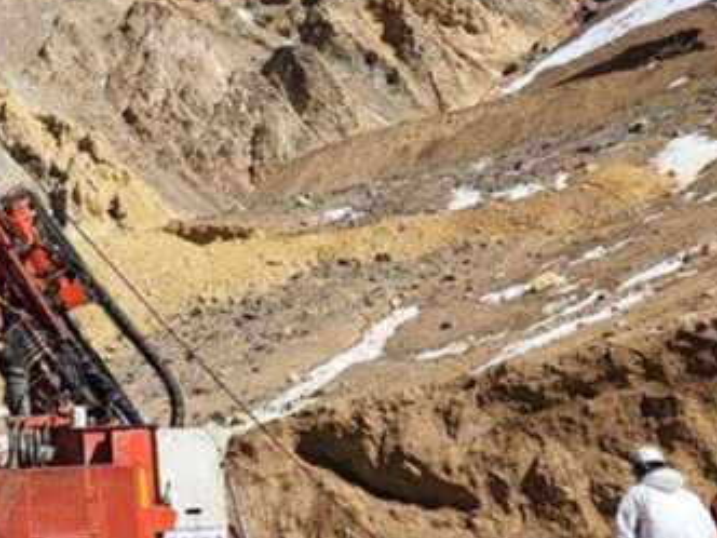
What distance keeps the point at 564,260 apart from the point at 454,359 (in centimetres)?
511

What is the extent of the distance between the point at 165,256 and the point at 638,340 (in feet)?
59.6

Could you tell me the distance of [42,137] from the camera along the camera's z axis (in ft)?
181

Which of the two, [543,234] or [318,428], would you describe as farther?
[543,234]

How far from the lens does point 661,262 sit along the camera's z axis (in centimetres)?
2514

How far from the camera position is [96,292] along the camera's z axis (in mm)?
12814

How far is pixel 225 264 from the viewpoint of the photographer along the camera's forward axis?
35.4m

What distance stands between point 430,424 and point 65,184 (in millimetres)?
35612

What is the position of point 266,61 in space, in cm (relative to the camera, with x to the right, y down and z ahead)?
(-456, -1018, 7254)

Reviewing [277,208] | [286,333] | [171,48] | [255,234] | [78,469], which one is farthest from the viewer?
[171,48]

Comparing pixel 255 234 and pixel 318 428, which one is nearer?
pixel 318 428

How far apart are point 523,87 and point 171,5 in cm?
1957

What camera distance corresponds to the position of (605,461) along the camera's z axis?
19.3m

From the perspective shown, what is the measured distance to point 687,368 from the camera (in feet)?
63.4

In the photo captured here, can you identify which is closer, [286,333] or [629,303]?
[629,303]

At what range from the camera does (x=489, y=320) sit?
24881mm

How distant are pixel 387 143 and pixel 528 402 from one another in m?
33.6

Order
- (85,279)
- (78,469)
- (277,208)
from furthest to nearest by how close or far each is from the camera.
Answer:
(277,208)
(85,279)
(78,469)

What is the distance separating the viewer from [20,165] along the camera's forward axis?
5349cm

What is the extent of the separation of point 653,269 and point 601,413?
5.95 metres

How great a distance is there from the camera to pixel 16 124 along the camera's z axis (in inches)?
2169

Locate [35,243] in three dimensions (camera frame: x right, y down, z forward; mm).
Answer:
(-2882, -246, 12877)

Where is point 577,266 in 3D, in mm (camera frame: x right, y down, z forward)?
(3735, -17, 26743)
